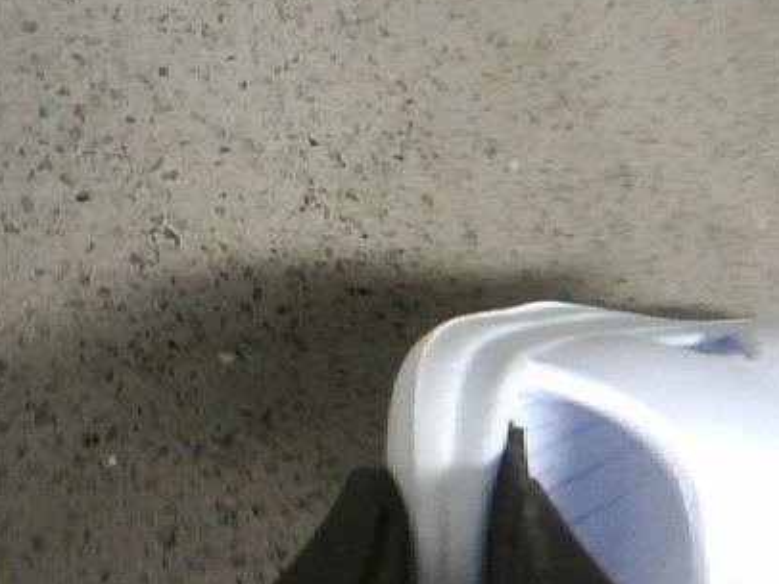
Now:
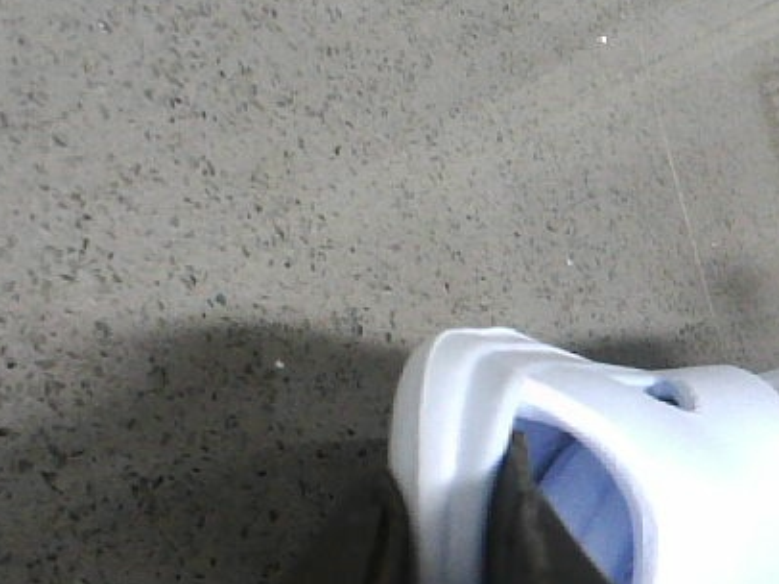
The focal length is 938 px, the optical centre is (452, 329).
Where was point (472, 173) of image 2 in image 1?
[736, 12]
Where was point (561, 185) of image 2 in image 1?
out of view
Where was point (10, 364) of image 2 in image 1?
[366, 234]
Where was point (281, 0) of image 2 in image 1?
out of view
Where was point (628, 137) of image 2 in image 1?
out of view
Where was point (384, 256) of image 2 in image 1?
[654, 109]
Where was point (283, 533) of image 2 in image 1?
hidden
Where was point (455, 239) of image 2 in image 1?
[718, 83]
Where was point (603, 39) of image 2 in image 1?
out of view
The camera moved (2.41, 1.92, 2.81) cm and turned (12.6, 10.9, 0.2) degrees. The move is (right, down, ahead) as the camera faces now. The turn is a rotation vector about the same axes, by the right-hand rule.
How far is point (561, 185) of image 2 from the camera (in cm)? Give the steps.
Match in image 1: out of view, so can't triangulate
Estimated depth ≈ 35.0 cm
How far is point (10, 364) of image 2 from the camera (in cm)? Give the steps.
Match in image 1: (366, 234)
Lens distortion: small
Corrected for the turn = (366, 234) rotated by (-12.6, -10.9, -0.2) degrees = (180, 443)
Disparity in x = 180 − 10 = 170 px
Pixels from centre = 180 − 452 = -272 px
Depth = (focal length × move right − pixels from centre × move ahead) / disparity = (938 × 2.41 − (-272) × 2.81) / 170 = (2260.58 − (-764.32)) / 170 = 3024.9 / 170 = 17.8 cm
